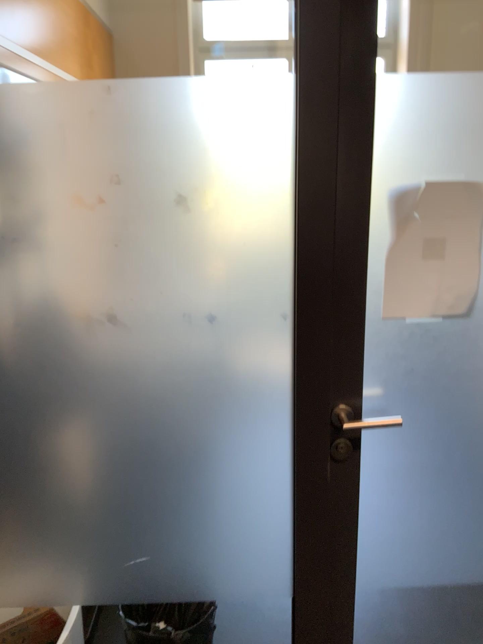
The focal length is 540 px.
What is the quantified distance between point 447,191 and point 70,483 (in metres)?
1.08

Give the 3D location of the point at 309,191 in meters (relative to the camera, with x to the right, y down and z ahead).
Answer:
(0.14, -0.25, 1.09)

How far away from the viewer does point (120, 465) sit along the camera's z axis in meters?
1.28

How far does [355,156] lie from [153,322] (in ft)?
1.80

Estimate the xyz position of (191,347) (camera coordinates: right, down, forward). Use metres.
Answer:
(-0.11, 0.07, 1.20)

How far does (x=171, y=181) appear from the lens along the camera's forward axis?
1.11 meters

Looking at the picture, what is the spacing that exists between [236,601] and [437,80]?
1.32m

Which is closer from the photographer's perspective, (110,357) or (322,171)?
(322,171)

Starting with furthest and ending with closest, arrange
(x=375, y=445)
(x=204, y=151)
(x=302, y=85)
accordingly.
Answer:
(x=375, y=445) > (x=204, y=151) > (x=302, y=85)

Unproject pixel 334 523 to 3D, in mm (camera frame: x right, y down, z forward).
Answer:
(229, 507, 1313)

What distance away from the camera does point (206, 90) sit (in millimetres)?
1062

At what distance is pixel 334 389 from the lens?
47.6 inches

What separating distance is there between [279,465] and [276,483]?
0.05 m

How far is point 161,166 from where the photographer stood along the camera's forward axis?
1104 mm

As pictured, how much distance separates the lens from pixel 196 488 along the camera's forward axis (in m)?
1.31

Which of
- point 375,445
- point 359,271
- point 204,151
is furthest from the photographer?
point 375,445

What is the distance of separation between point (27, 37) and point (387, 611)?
2968 millimetres

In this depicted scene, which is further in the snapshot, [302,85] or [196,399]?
[196,399]

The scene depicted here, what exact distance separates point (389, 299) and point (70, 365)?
73 centimetres

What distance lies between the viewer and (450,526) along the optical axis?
1345mm

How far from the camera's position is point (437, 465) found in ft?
4.29

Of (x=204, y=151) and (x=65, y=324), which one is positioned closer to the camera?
(x=204, y=151)

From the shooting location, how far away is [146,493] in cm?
130
